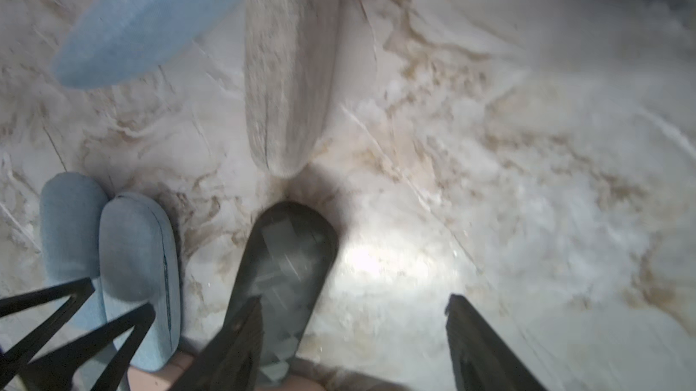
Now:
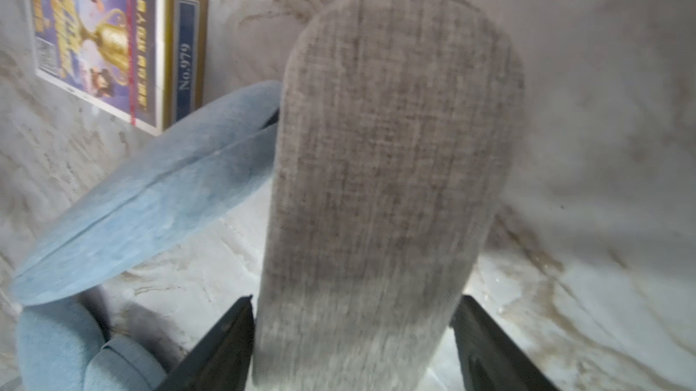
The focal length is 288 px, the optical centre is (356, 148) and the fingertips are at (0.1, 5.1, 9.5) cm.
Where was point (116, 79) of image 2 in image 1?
out of view
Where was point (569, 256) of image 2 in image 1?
out of view
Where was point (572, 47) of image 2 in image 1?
out of view
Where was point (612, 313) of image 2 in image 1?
[440, 19]
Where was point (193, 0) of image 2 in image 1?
out of view
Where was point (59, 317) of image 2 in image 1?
[77, 183]
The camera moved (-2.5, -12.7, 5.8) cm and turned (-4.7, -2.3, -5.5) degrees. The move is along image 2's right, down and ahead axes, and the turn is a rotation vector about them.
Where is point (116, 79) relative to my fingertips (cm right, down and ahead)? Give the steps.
Match in image 1: out of view, so can't triangulate
Depth by eye ≈ 12.5 cm
Right of the camera ≈ -10.4 cm
Down from the camera ≈ -2.8 cm
From the fingertips = (right, down, depth) - fingertips = (-10.4, -2.8, 12.5) - (0.1, 5.1, 9.5) = (-10.5, -7.9, 3.0) cm
Between the fingers? no
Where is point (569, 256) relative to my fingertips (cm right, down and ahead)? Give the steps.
Match in image 1: out of view, so can't triangulate
Depth by eye ≈ 9.6 cm
Right of the camera ≈ 7.1 cm
Down from the camera ≈ 3.4 cm
From the fingertips = (right, down, depth) - fingertips = (7.1, 3.4, 9.6) - (0.1, 5.1, 9.5) = (7.0, -1.7, 0.1) cm
Between the fingers? no
